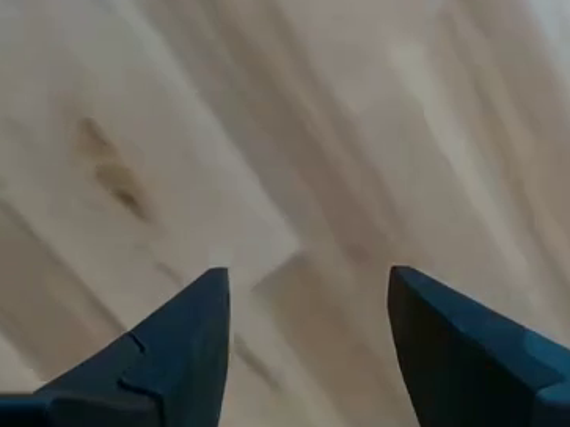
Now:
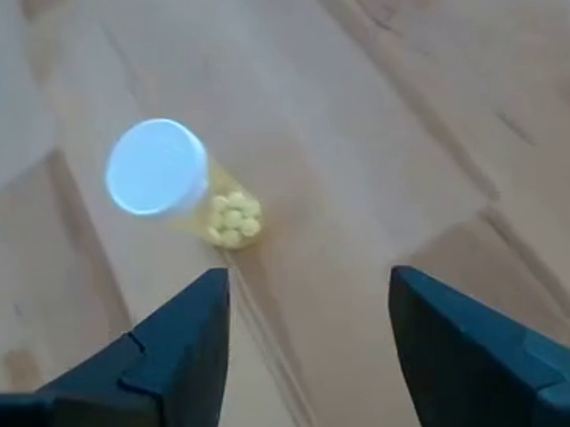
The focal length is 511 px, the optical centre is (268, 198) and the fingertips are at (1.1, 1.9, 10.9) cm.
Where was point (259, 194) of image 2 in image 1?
out of view
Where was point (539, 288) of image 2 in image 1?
[38, 252]
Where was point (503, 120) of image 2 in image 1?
[4, 119]
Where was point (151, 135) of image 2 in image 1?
out of view
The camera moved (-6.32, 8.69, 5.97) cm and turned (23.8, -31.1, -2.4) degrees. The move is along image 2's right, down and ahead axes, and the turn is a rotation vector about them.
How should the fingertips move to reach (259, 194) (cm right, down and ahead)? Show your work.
Match in image 1: out of view, so can't triangulate
Depth ≈ 18.6 cm
Right of the camera = (x - centre x) * depth / focal length = (259 - 268) * 18.6 / 511 = -0.3 cm
Down from the camera = (y - centre y) * depth / focal length = (194 - 198) * 18.6 / 511 = -0.1 cm
From the fingertips = (right, down, depth) - fingertips = (-0.3, -0.1, 18.6) - (1.1, 1.9, 10.9) = (-1.4, -2.0, 7.7) cm
If I closed now, would that point be between the fingertips? no
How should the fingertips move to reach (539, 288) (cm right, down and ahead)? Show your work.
Match in image 1: (38, 252)
Lens distortion: small
Corrected for the turn = (38, 252) rotated by (-23.8, 31.1, 2.4) degrees = (316, 475)
Shift in x = 316 - 539 = -223 px
Pixels from centre = 316 - 268 = 48 px
Depth = (focal length * move right - pixels from centre * move ahead) / shift = (511 * (-6.32) - 48 * 5.97) / (-223) = (-3229.52 - 286.56) / (-223) = -3516.08 / (-223) = 15.8 cm
Right of the camera = (x - centre x) * depth / focal length = (539 - 268) * 15.8 / 511 = 8.4 cm
Down from the camera = (y - centre y) * depth / focal length = (288 - 198) * 15.8 / 511 = 2.8 cm
From the fingertips = (right, down, depth) - fingertips = (8.4, 2.8, 15.8) - (1.1, 1.9, 10.9) = (7.3, 0.9, 4.9) cm
If I closed now, would that point be between the fingertips? no
